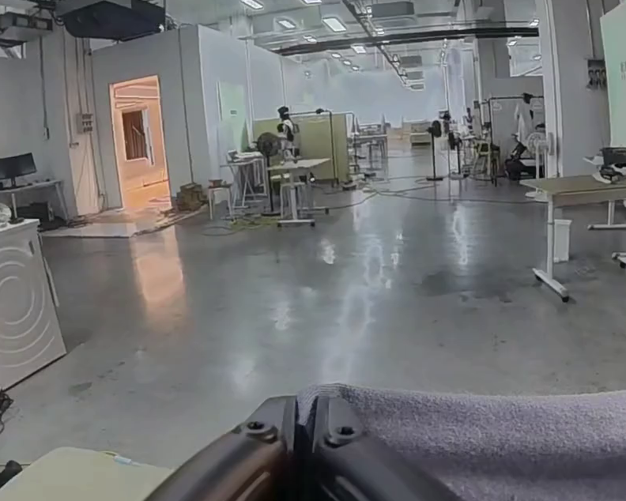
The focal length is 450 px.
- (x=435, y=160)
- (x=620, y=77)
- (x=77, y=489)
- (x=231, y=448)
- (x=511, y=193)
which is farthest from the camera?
(x=435, y=160)

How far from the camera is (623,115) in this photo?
129.38 inches

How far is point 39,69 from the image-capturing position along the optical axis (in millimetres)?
6169

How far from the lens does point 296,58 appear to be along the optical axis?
6833 mm

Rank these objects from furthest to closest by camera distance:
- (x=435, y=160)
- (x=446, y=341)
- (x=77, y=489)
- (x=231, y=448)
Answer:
(x=435, y=160) > (x=446, y=341) > (x=77, y=489) > (x=231, y=448)

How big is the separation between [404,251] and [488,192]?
2691mm

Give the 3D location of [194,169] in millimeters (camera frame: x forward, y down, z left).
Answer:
(6783, -1247, 1866)

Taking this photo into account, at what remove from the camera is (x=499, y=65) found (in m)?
6.207

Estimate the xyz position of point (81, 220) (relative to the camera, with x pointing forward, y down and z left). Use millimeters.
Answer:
(6587, -414, 3717)

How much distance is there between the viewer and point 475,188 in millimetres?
6295

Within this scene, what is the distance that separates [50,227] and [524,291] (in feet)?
21.786

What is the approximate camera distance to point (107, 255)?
16.044ft

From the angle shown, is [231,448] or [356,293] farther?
[356,293]

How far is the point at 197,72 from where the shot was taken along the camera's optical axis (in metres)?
6.397

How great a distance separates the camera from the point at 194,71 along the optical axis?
6408 millimetres

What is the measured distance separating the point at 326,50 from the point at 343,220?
3.107 meters

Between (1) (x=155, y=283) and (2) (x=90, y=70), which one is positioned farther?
(2) (x=90, y=70)

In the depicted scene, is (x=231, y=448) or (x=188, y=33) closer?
(x=231, y=448)

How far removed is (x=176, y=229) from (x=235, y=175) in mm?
1245

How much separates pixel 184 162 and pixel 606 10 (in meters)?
6.478

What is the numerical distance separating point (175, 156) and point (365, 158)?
9.936 feet

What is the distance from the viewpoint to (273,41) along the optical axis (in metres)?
7.021

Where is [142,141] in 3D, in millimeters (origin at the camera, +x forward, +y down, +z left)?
(6992, -1785, 2853)
